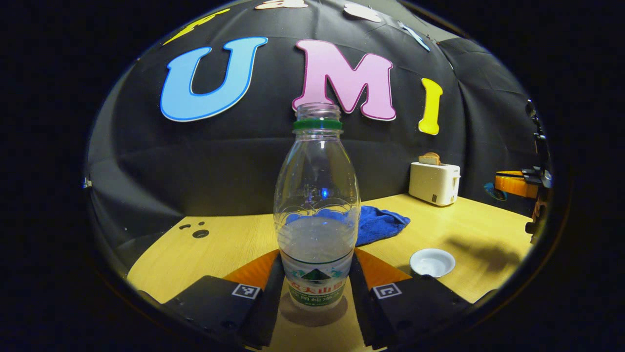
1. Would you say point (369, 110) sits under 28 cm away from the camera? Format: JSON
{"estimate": false}
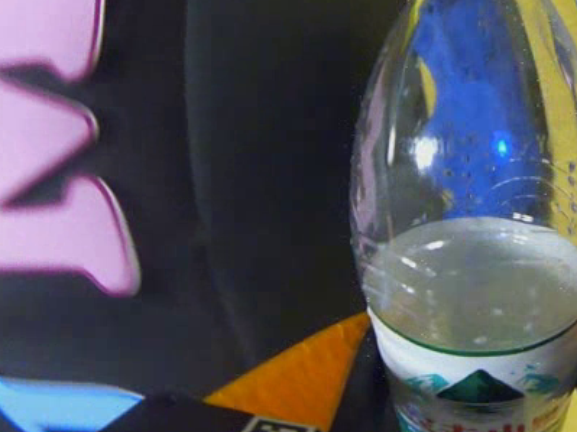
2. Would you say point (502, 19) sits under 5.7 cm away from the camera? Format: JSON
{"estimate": false}
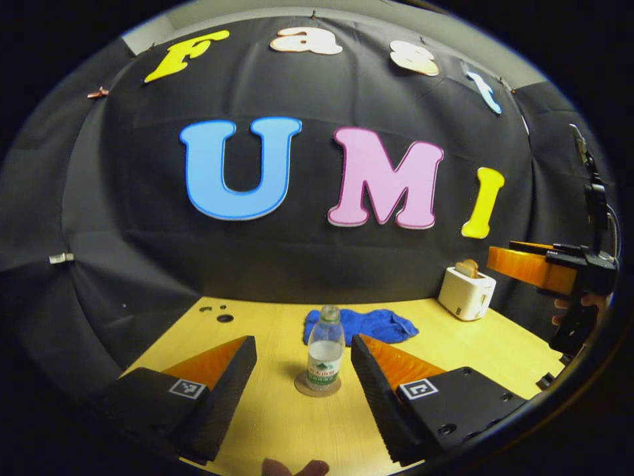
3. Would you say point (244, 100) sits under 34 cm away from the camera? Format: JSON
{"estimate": false}
